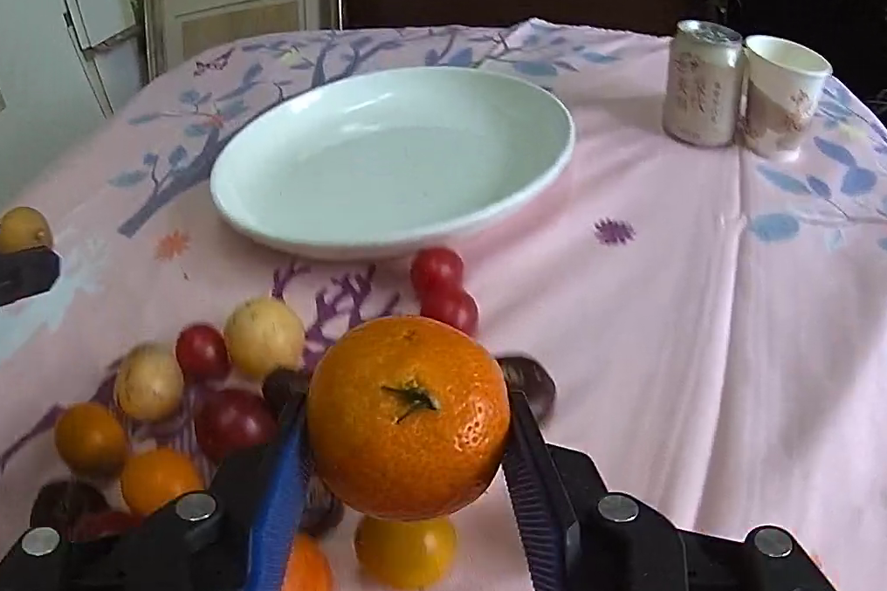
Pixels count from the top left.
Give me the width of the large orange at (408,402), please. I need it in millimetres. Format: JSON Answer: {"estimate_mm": 40}
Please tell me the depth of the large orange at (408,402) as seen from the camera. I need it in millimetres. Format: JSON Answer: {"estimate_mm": 98}
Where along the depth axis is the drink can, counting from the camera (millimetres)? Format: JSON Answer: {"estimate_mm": 329}
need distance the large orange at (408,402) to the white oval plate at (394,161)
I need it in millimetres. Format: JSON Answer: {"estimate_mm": 311}
